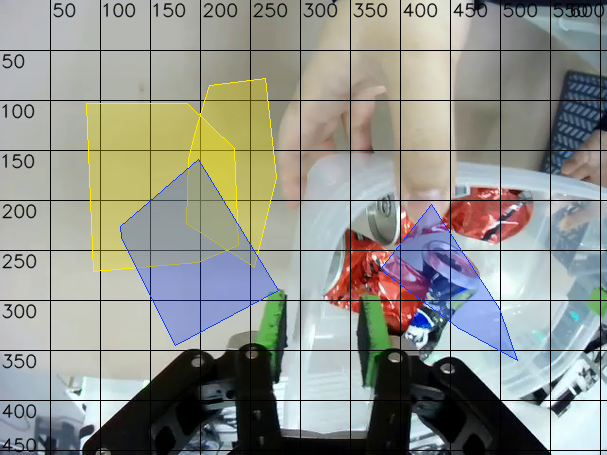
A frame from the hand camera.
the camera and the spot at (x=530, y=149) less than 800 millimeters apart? yep
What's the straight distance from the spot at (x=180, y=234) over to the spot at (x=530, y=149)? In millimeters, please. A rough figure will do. 491
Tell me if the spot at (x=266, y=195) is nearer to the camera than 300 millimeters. nope
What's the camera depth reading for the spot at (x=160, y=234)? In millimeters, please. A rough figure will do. 375
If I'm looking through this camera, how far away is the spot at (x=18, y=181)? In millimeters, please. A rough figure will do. 282
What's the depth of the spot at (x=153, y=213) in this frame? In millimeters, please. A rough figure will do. 361
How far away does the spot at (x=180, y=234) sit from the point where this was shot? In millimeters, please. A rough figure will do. 384
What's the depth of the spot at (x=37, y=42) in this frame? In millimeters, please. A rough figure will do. 227
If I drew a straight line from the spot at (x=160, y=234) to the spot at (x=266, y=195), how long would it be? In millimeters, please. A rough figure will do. 132
